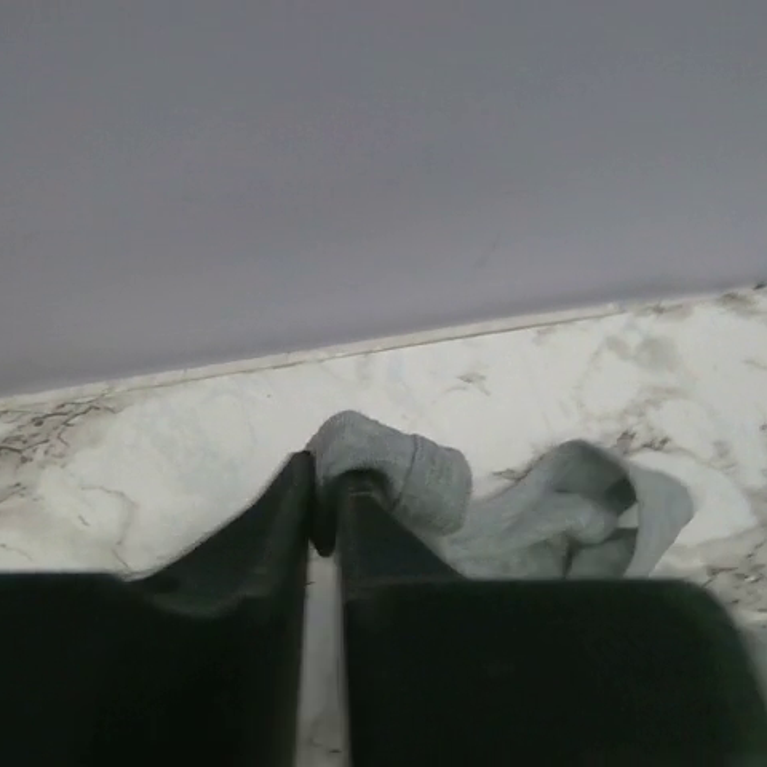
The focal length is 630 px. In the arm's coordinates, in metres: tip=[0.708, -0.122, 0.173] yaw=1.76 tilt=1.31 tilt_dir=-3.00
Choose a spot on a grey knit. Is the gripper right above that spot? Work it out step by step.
Grey knit: at (552, 526)
Going straight down, the gripper lands at: (280, 563)
Error right in the picture ~ 0.119 m
Error up in the picture ~ 0.017 m
Picture right, in the arm's axes = (cos(yaw), sin(yaw)) = (cos(1.76), sin(1.76)) = (-0.188, 0.982)
Picture up, in the arm's axes = (-sin(yaw), cos(yaw)) = (-0.982, -0.188)
Move = error right * picture right + error up * picture up = 0.119 * (-0.188, 0.982) + 0.017 * (-0.982, -0.188) = (-0.039, 0.114) m
Target = tip + move = (0.708, -0.122) + (-0.039, 0.114) = (0.669, -0.008) m
Length of the move = sqrt((-0.039)**2 + 0.114**2) = 0.120 m
Lined up (within 0.02 m)? 0.120 >= 0.02, so no
